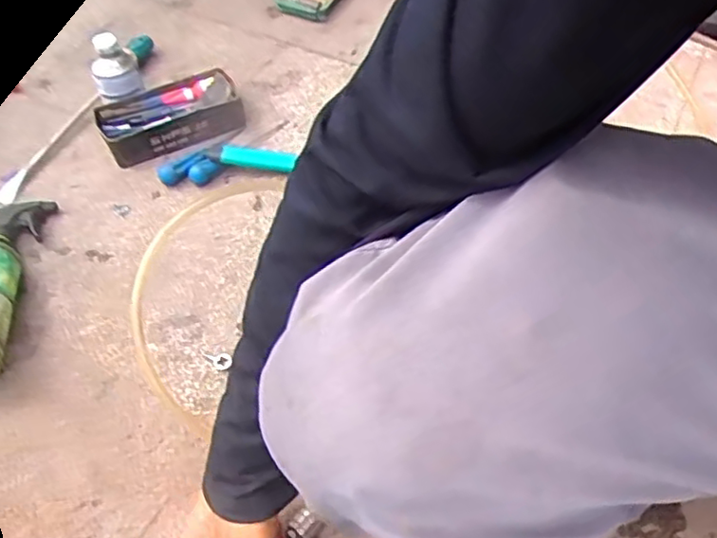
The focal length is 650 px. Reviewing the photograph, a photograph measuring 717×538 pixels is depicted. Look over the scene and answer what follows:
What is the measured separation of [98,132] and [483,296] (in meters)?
0.73

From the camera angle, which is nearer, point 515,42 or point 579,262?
point 515,42

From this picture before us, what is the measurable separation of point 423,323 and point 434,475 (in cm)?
6.2

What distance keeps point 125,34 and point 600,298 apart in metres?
0.97

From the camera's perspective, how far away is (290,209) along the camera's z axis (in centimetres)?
35.7

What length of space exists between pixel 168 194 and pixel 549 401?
0.66 m

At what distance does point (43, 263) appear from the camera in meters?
0.76

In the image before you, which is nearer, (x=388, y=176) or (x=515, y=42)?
(x=515, y=42)

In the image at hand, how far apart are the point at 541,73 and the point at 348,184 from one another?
0.12m

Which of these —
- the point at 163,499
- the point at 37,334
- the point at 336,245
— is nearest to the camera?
the point at 336,245

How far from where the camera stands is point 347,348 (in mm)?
272

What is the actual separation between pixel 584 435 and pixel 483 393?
0.160 feet

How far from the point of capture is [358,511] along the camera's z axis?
270mm

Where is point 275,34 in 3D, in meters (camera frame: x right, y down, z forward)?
(-0.132, -0.374, 1.032)

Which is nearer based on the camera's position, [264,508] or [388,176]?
[388,176]

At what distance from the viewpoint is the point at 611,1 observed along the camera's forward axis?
230 millimetres

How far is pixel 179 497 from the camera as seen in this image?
605mm

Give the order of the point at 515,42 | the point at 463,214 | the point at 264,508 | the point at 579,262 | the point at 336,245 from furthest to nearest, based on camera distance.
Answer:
the point at 264,508 > the point at 336,245 > the point at 463,214 > the point at 579,262 > the point at 515,42

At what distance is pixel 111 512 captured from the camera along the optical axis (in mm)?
597

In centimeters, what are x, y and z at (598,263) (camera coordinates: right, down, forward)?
(10.5, -0.2, 28.4)

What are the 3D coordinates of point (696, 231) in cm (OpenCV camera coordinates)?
(15.4, -1.7, 29.5)

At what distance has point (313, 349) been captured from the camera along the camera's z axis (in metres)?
0.28

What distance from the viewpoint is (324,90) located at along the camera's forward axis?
963mm
